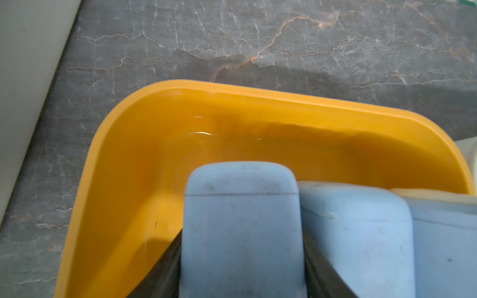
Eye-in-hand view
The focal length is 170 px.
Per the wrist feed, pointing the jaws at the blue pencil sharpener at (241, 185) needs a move up.
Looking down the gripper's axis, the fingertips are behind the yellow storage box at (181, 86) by 4.7 cm.
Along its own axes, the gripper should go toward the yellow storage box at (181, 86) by 3.8 cm left and 7.1 cm up.
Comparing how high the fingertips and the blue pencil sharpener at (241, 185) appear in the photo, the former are lower.
